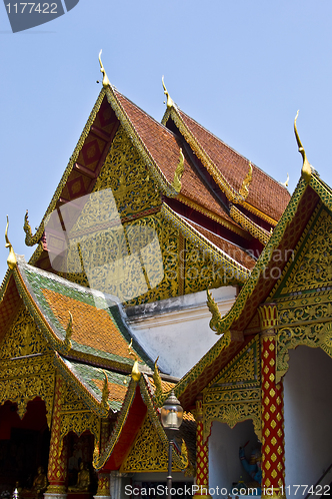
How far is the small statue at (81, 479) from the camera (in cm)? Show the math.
Opposite edges: (83, 462), (68, 491)
Physical span ≈ 40.8 cm
Span in pixels = √((83 - 68)² + (491 - 462)²) = 33 px
Focal length ≈ 600 px
Distance = focal length × physical span / span in pixels = 600 × 40.8 / 33 = 741.8 cm
